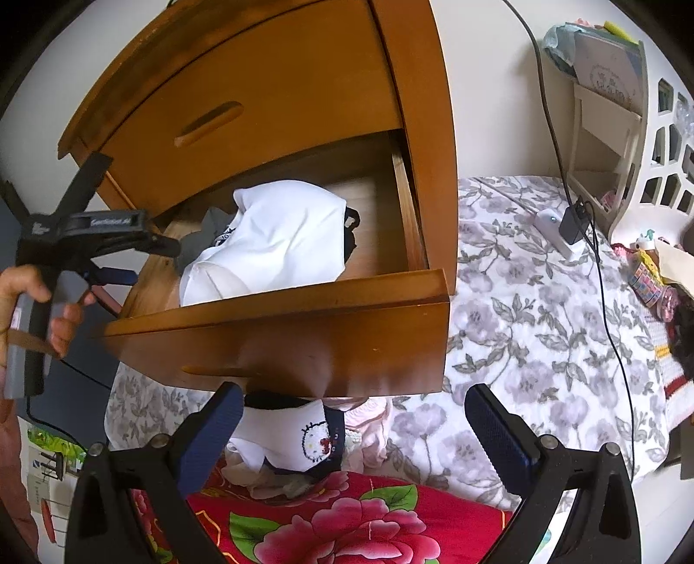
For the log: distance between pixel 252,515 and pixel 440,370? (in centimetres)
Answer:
Around 19.6 centimetres
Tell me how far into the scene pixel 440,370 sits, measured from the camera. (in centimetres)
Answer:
Around 17.2 centimetres
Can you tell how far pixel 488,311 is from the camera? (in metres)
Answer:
Around 0.372 metres
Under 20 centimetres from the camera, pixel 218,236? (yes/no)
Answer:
No
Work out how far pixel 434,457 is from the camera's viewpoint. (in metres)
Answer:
Around 0.286 metres
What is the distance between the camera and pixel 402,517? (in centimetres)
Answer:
Around 16.3 centimetres
